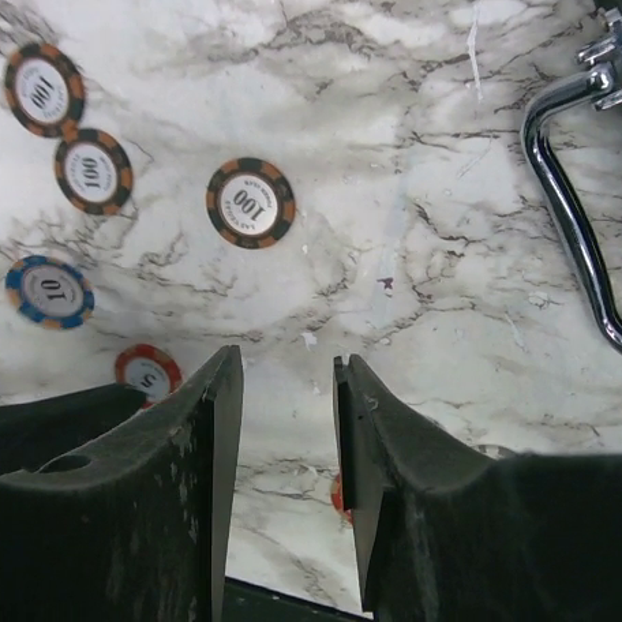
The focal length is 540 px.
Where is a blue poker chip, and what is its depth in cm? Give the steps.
Position in the image: (51, 293)
Edges: (8, 272), (90, 313)
Size in pixels = sqrt((90 - 8)^2 + (313 - 272)^2) = 92 px
Actual size: about 5.1 cm
Depth = focal length * actual size / size in pixels = 540 * 5.1 / 92 = 29.9 cm
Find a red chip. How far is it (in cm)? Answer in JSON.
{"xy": [145, 368], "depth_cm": 28.4}
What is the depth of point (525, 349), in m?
0.23
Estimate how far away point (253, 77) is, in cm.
21.4
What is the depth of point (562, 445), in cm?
24.0
